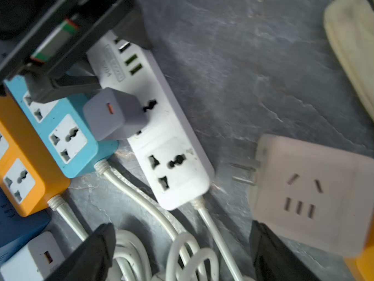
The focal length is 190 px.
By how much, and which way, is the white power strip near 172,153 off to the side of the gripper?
7 mm to the left
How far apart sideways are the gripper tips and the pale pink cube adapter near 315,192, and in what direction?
79 mm to the right
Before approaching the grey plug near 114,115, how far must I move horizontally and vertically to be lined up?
45 mm to the left; 40 mm up
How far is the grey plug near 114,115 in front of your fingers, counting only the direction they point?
56 mm
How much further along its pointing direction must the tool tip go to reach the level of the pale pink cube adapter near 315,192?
20 mm
